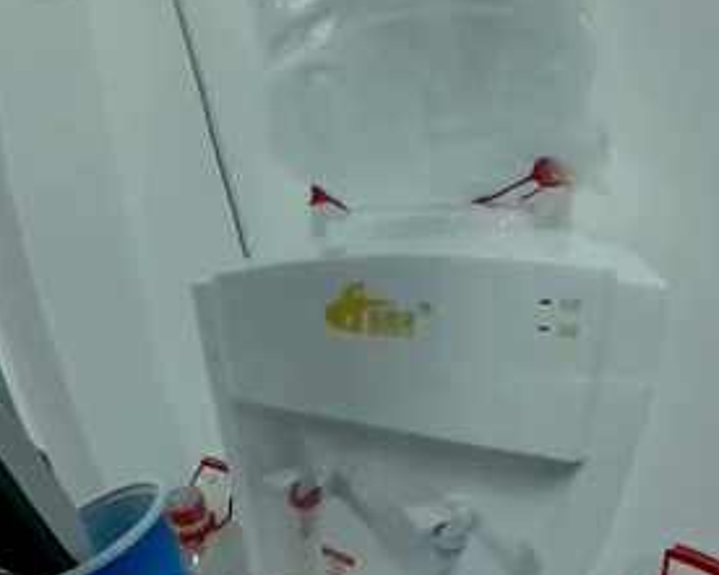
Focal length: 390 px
I'd like the distance from the camera to the dispenser at pixel x=428, y=349. (Unit: centimetres) Just the number.
22.0

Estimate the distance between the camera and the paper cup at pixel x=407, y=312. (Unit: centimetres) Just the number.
No paper cup in this image

Checking: how far is the spot at pixel x=358, y=141 from my camera right now (centimetres)? Just the number.
28.7

Compare the spot at pixel x=535, y=303 with the taps at pixel x=306, y=500: which one is closer to the camera?
spot at pixel x=535, y=303

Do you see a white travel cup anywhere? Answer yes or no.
No

